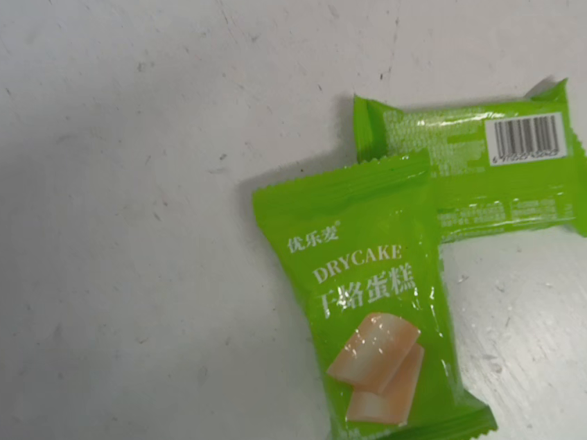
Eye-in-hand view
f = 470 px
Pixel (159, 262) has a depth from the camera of 16.7 cm.
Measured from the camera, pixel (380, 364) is 14.5 cm away.
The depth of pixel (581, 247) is 16.0 cm.
